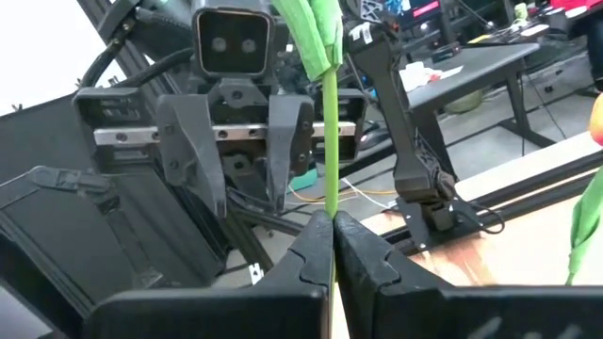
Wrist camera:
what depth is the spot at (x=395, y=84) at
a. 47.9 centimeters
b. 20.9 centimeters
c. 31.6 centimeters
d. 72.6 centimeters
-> a. 47.9 centimeters
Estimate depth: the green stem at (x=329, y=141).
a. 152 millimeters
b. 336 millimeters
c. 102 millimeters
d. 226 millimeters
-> c. 102 millimeters
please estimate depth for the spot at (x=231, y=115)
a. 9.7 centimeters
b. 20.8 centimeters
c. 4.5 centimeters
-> b. 20.8 centimeters
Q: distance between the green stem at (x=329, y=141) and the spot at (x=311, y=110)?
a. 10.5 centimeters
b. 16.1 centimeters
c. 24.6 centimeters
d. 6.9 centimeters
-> a. 10.5 centimeters
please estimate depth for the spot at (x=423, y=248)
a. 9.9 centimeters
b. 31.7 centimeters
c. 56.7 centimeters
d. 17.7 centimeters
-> c. 56.7 centimeters
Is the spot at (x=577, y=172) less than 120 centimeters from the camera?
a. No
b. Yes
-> b. Yes
